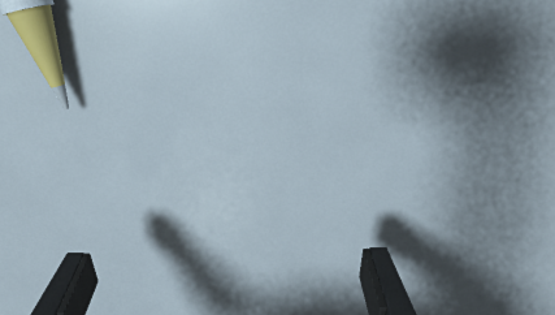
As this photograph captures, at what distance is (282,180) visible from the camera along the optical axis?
0.148 metres

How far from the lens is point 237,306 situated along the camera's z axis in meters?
0.168

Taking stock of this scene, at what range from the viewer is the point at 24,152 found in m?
0.147

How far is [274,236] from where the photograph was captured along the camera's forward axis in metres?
0.156

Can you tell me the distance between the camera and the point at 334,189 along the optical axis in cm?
14.9

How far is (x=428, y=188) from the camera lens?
0.483ft

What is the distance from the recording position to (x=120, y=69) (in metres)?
0.136

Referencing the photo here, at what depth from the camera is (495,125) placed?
0.139 m
